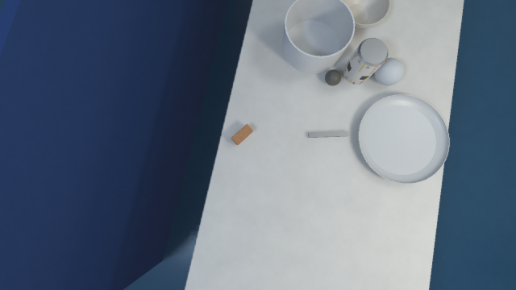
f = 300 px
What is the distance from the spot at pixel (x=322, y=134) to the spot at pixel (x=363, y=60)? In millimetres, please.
193mm.
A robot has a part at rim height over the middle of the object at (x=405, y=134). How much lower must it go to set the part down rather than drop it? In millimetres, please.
18mm.
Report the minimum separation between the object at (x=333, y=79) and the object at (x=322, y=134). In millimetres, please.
114mm.
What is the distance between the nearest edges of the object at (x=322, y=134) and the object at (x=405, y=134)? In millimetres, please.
25mm.
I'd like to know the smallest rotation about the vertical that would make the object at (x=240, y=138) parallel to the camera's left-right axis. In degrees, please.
43°.
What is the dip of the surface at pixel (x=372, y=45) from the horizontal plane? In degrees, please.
0°.
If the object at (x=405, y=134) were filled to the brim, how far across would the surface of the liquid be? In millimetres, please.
216mm.
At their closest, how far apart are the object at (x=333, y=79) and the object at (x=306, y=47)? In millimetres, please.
8mm.
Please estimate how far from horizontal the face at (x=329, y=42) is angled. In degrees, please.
0°.
